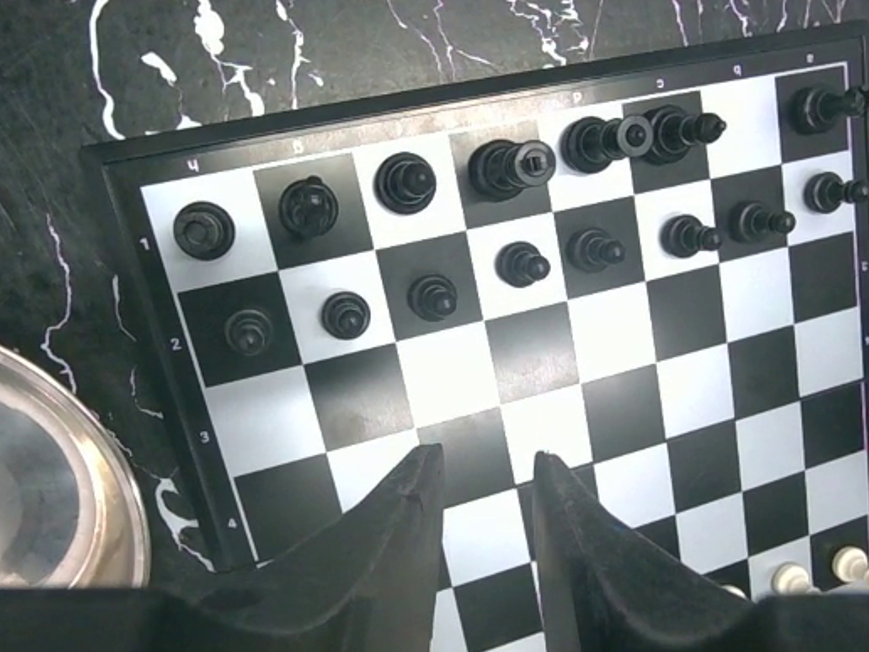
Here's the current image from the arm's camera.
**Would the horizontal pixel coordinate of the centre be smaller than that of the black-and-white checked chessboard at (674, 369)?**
yes

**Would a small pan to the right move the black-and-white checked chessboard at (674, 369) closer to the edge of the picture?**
no

